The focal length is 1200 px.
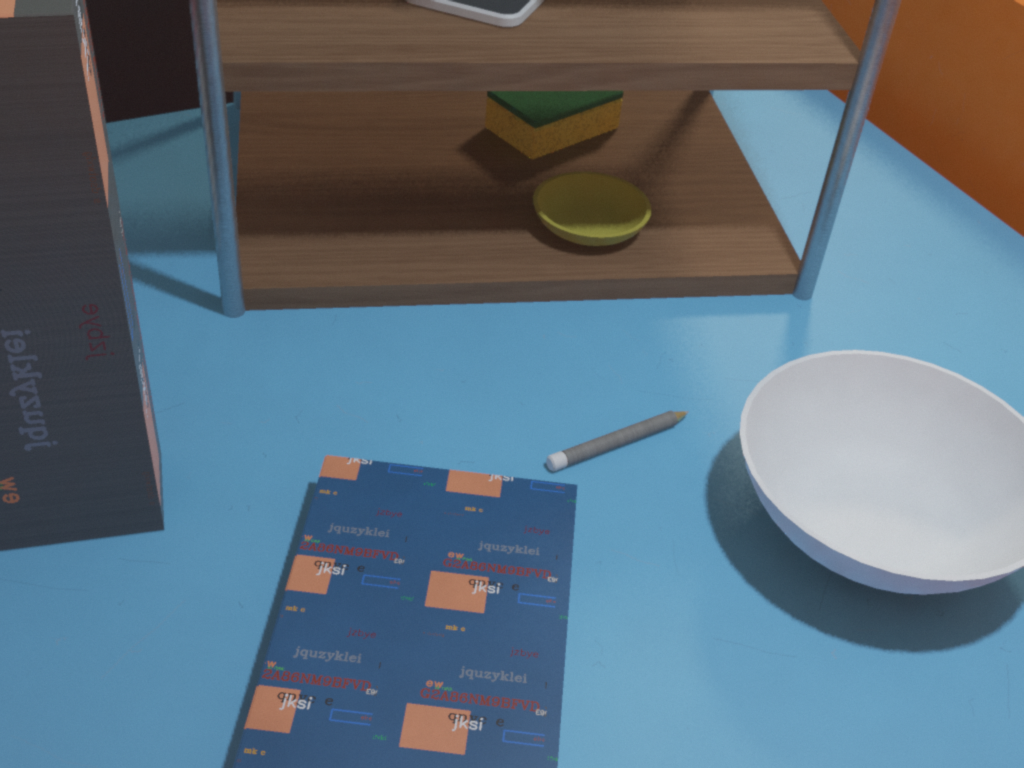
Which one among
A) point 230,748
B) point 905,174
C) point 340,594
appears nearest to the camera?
point 230,748

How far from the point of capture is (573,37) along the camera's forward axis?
2.321 feet

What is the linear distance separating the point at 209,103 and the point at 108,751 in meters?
0.34

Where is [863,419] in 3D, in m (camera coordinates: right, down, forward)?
(0.205, 0.021, 0.702)

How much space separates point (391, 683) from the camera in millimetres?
540

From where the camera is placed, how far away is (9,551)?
60.9 centimetres

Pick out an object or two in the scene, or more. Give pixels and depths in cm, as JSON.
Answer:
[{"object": "bowl", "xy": [889, 470], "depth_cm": 69.4}]

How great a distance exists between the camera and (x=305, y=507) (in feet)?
2.12

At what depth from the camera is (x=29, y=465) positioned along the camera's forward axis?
0.58 metres

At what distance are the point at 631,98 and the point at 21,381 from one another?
0.59 meters

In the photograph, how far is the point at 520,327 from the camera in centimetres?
77.5

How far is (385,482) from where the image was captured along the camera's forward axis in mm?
632

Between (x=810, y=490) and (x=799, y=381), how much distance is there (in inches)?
2.45

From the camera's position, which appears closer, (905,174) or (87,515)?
(87,515)

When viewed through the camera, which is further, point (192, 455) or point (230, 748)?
point (192, 455)

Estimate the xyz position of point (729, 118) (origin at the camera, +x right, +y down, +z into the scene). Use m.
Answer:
(0.181, -0.221, 1.002)

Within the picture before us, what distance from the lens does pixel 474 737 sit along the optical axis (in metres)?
0.52

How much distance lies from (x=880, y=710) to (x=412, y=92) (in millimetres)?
602
